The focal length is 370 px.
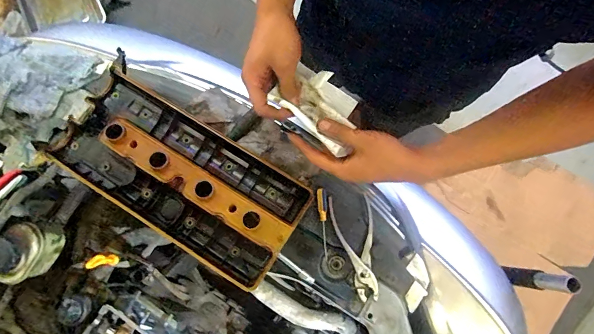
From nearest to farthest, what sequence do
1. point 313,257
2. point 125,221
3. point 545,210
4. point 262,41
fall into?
1. point 262,41
2. point 313,257
3. point 125,221
4. point 545,210

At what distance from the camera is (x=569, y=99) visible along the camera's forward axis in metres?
0.412

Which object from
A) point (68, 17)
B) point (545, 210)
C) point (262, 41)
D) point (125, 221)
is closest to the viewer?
point (262, 41)

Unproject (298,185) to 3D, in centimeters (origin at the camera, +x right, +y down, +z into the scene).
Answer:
(0.3, 3.2, 65.1)

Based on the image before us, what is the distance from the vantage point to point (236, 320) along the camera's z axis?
3.376 ft

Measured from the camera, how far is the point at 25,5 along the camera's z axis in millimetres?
1711

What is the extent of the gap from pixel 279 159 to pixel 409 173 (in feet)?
0.889

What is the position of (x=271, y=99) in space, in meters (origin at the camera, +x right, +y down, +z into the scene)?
(-0.035, -0.093, 0.509)

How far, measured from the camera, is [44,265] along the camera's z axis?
756mm

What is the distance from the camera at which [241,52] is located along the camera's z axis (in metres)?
1.635

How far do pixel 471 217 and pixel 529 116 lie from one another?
1.163 m

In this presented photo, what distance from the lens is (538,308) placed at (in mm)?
1393

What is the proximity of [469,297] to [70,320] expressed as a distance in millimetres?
760

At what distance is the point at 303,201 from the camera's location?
63.3cm

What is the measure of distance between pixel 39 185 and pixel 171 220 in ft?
1.018

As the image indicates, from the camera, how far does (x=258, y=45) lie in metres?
0.485

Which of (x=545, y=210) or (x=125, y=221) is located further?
(x=545, y=210)

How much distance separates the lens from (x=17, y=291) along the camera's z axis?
33.38 inches

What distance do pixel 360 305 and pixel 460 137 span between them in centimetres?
35.0

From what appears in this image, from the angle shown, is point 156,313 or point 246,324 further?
point 246,324

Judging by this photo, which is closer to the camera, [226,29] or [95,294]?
[95,294]

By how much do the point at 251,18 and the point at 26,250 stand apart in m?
1.308

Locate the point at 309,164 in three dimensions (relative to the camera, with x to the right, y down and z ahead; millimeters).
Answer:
(23, -4, 701)
